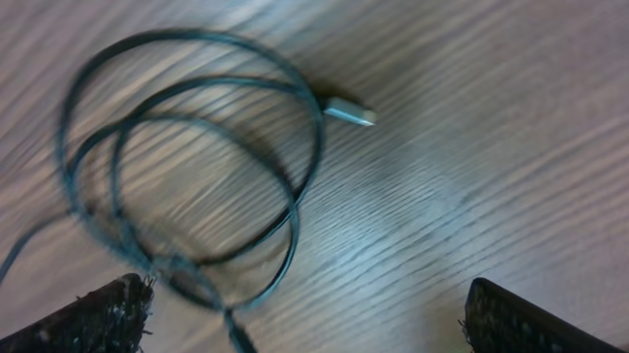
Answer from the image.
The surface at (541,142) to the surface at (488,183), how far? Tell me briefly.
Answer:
37 mm or so.
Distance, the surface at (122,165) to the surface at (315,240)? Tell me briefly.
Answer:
Somewhere around 132 mm.
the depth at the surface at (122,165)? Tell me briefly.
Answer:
About 198 mm from the camera.
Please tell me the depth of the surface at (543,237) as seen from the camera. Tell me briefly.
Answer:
It's 218 mm away.
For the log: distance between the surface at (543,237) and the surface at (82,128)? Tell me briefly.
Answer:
It comes to 303 mm.
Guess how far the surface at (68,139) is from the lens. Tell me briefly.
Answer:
The camera is 191 mm from the surface at (68,139).
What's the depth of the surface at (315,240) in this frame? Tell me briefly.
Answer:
219 mm.
